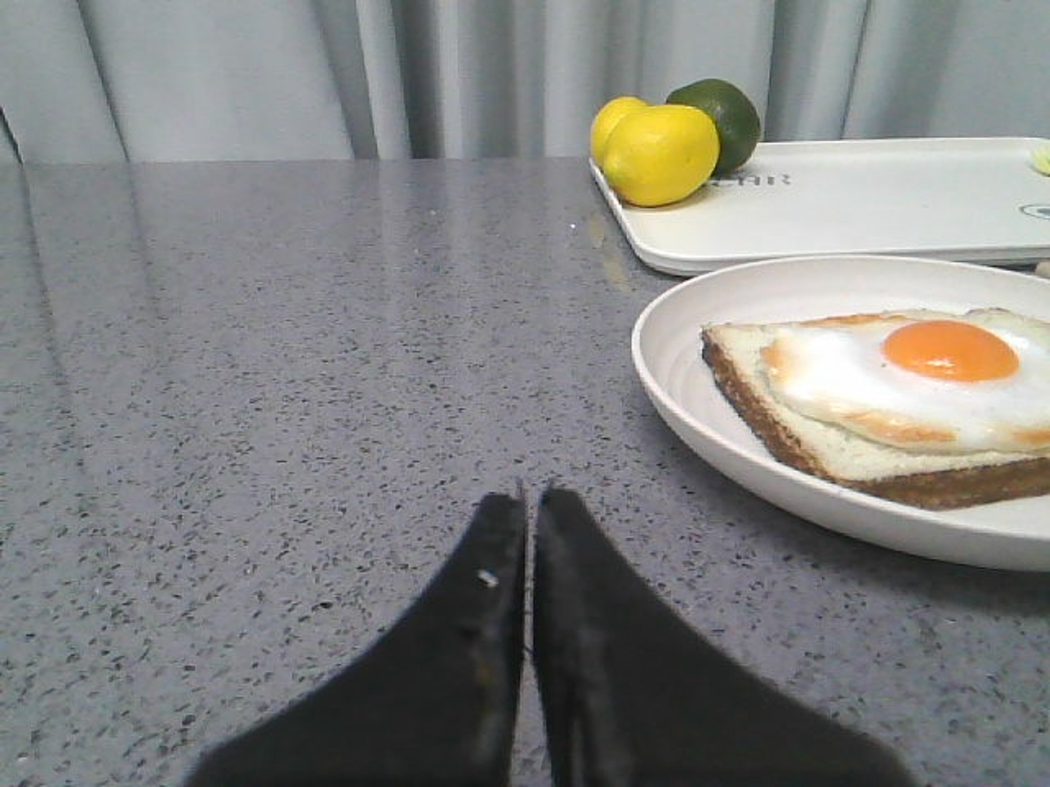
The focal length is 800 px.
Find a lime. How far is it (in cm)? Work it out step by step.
Position in the image: (721, 117)
Endpoints: (696, 83), (747, 159)
Apparent size = √((747 - 696)² + (159 - 83)²) = 92 px
True size ≈ 6.6 cm
Depth = focal length × true size / apparent size = 800 × 6.6 / 92 = 57.4 cm
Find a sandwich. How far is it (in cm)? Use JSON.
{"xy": [894, 395], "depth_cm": 25.0}
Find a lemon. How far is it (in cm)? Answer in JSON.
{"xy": [660, 154], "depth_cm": 49.8}
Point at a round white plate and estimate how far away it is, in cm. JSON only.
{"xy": [724, 443], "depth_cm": 22.0}
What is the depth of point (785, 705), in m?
0.066
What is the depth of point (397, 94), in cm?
66.7
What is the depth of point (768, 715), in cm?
6.4
